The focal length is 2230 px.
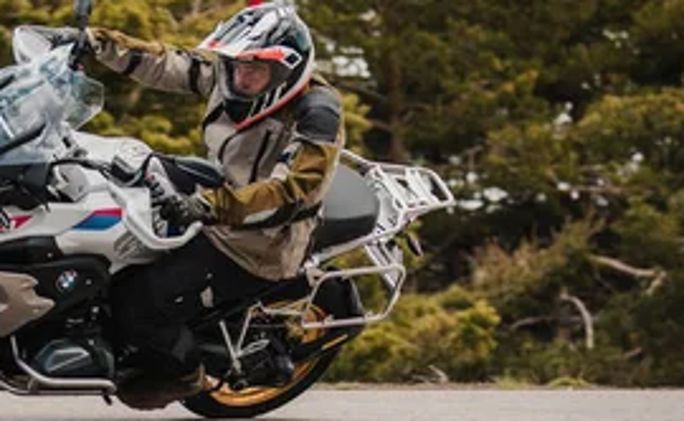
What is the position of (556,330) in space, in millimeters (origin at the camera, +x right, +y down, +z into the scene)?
(4205, 2367, 44042)

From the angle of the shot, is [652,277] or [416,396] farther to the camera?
[652,277]

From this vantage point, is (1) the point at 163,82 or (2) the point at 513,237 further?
(2) the point at 513,237

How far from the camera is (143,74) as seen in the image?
1092 cm

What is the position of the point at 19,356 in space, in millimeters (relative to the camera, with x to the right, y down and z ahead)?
(-1503, 678, 10344)

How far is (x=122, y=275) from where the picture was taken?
35.0 feet

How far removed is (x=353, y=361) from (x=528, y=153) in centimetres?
986

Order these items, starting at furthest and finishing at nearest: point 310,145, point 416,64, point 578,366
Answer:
point 416,64 > point 578,366 > point 310,145

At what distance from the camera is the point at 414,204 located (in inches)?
466

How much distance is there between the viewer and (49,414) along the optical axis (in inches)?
457

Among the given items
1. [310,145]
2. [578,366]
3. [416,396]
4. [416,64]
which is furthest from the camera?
[416,64]

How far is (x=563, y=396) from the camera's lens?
45.6 feet

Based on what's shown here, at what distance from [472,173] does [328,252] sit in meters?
35.1

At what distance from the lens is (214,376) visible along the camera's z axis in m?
11.1

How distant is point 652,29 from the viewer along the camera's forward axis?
47.9m

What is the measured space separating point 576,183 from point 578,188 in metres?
0.27

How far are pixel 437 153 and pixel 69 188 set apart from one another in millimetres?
38166

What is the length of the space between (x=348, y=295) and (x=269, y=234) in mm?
1027

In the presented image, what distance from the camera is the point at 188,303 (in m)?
10.7

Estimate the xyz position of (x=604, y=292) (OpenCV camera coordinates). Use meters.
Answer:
(5.20, 1.64, 44.49)

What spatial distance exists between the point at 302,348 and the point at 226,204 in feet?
4.26

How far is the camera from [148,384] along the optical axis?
1084 centimetres
